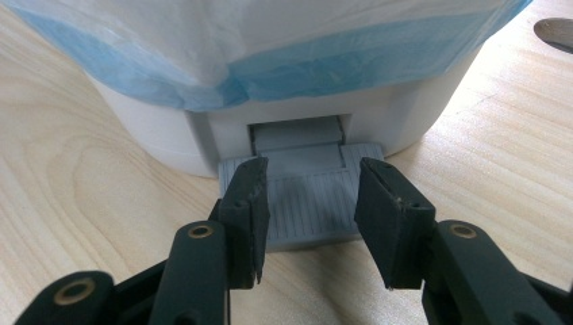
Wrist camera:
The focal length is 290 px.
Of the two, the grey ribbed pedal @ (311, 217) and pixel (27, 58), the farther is pixel (27, 58).
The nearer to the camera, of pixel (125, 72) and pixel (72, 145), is pixel (125, 72).
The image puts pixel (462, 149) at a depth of 0.14 metres.
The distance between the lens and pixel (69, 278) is 0.05 metres.
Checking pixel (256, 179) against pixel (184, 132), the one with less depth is pixel (256, 179).
